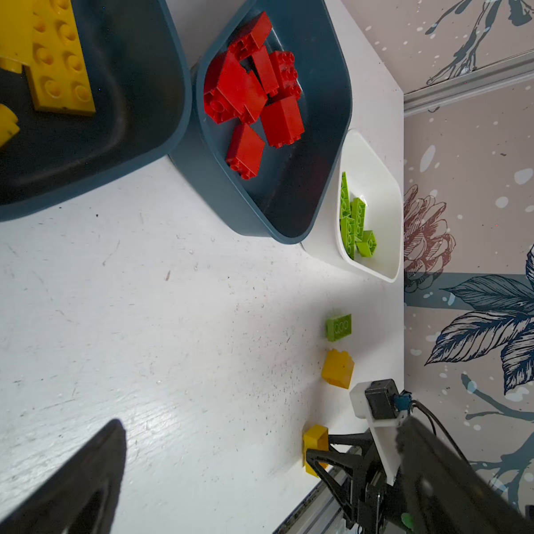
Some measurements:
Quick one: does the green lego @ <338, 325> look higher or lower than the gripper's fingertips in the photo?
higher
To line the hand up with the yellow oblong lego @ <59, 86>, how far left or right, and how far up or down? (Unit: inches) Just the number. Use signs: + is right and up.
[-4.6, +3.7]
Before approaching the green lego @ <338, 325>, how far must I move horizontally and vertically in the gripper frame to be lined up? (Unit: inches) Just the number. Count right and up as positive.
[+4.8, -7.9]
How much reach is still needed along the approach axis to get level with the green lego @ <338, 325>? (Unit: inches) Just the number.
12.1
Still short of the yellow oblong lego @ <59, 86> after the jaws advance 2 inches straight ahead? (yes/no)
yes
